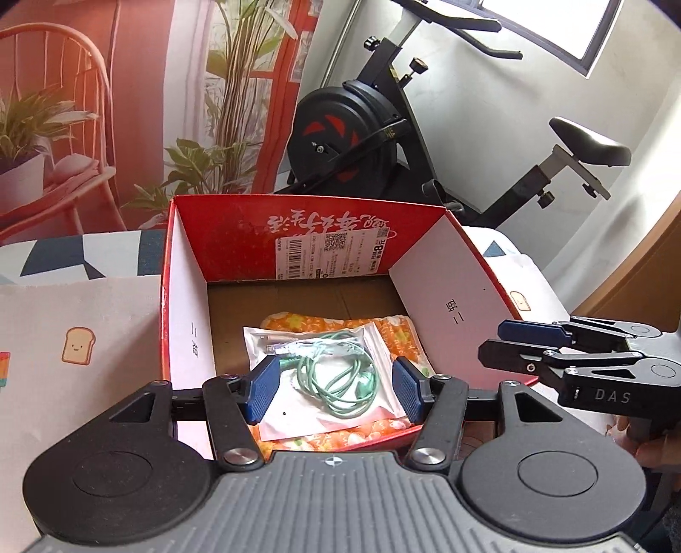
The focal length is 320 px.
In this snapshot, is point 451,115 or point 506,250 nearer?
point 506,250

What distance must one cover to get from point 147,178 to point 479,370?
71.3 cm

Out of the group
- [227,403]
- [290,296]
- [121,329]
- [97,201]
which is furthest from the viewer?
[97,201]

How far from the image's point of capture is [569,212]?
89.3cm

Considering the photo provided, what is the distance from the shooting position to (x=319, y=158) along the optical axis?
3.626 feet

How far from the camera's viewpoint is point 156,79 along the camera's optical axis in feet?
1.434

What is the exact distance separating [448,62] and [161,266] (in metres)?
1.150

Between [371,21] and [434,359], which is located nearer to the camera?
[434,359]

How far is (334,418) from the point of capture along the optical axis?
0.884 feet

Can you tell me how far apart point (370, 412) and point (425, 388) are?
0.655ft

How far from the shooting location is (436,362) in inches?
13.29

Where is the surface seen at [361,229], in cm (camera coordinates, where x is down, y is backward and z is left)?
(-6.3, -34.6, -2.9)

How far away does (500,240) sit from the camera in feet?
2.080

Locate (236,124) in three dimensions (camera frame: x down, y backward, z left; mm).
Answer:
(-392, -671, 238)

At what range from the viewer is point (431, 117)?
1061 millimetres

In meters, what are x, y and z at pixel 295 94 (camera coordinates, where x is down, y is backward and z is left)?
(-0.521, -0.745, 0.106)

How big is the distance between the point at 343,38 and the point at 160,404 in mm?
1413

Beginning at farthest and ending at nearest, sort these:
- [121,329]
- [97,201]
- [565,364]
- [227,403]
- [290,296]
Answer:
[97,201] > [290,296] > [121,329] > [565,364] > [227,403]

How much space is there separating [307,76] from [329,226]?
110.0 centimetres

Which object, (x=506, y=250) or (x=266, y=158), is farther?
(x=266, y=158)

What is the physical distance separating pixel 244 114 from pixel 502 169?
2.830 ft

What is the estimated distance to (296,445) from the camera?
24.6 centimetres

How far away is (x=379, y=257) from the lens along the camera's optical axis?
0.389 meters
